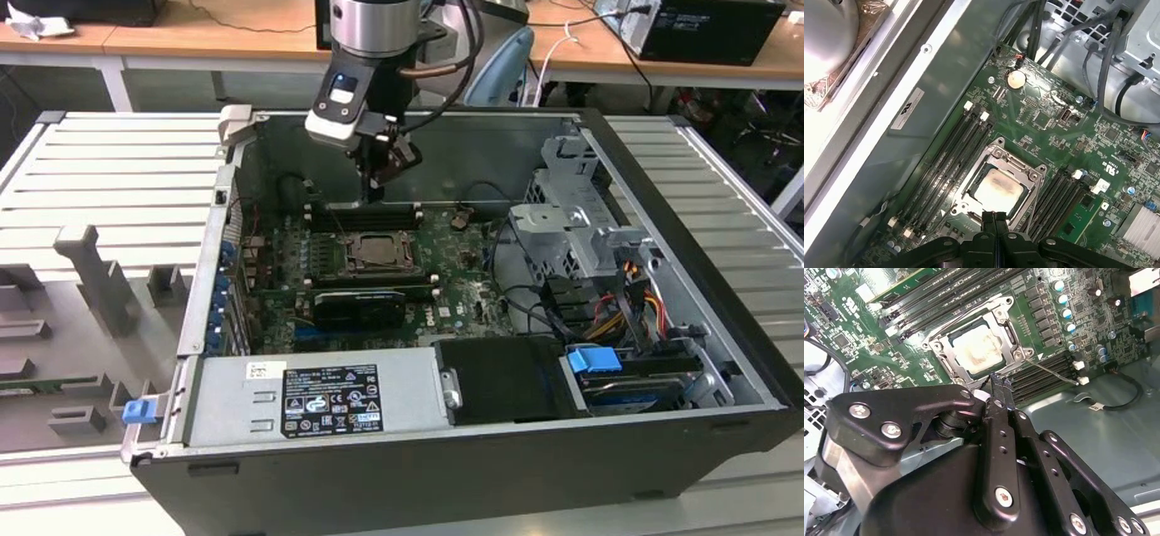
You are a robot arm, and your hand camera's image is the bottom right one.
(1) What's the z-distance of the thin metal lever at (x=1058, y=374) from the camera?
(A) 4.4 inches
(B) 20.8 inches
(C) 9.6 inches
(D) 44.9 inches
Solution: (C) 9.6 inches
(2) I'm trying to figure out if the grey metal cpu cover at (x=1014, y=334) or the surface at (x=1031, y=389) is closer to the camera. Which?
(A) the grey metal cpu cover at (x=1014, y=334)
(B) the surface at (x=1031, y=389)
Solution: (A) the grey metal cpu cover at (x=1014, y=334)
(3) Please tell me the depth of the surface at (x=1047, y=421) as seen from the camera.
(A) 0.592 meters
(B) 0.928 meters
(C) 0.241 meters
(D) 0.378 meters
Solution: (C) 0.241 meters
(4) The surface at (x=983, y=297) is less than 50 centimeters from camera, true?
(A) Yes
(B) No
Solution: (A) Yes
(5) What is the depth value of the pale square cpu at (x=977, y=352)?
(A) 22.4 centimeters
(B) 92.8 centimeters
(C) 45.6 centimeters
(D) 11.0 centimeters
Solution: (A) 22.4 centimeters
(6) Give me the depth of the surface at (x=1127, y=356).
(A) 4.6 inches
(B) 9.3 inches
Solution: (B) 9.3 inches
